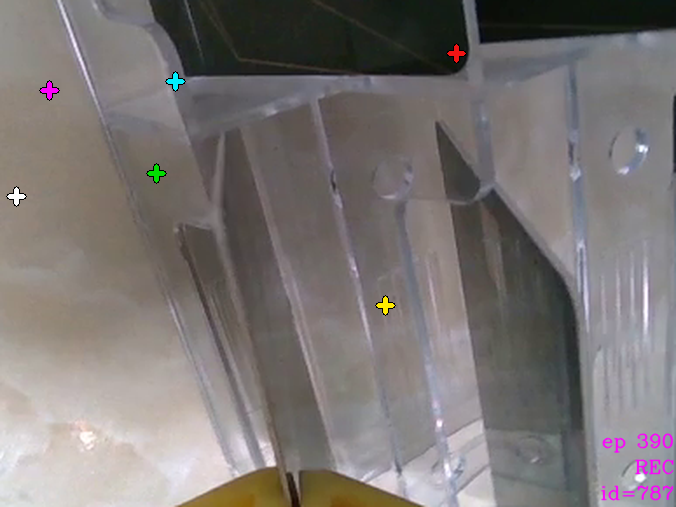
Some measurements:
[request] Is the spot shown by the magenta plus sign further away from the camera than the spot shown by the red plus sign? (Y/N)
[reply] Y
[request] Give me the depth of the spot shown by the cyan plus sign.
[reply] approximately 107 millimeters
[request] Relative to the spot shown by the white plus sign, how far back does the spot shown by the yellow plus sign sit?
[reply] approximately 32 millimeters
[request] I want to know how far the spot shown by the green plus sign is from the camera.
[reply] approximately 112 millimeters
